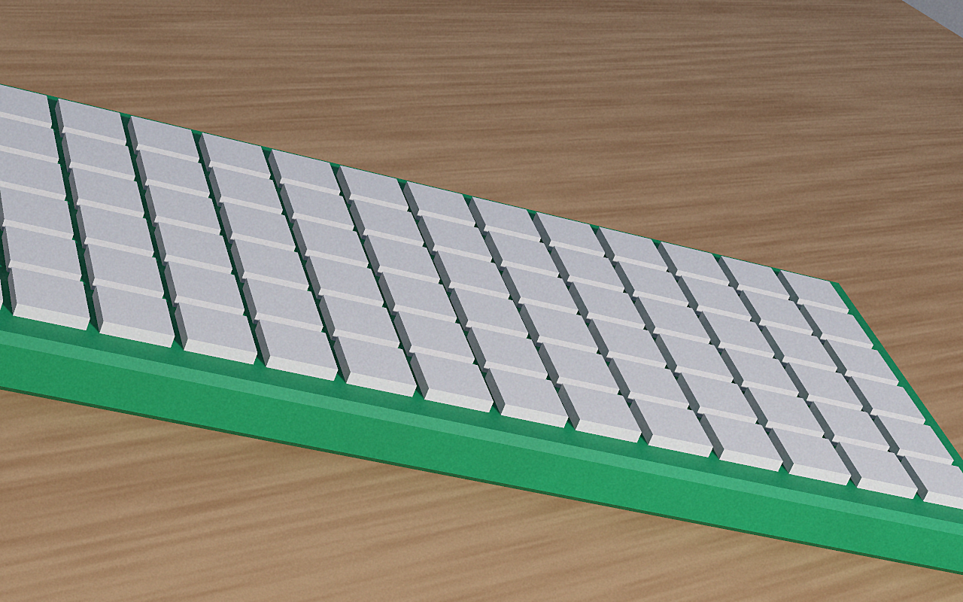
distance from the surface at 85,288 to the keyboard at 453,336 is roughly 0.090 metres
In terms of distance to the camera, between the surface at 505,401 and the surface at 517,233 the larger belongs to the surface at 517,233.
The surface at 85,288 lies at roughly 0.561 metres from the camera.
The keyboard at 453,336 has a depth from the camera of 0.600 metres.
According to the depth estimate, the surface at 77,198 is 0.592 metres from the camera.
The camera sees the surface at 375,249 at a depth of 0.627 metres.
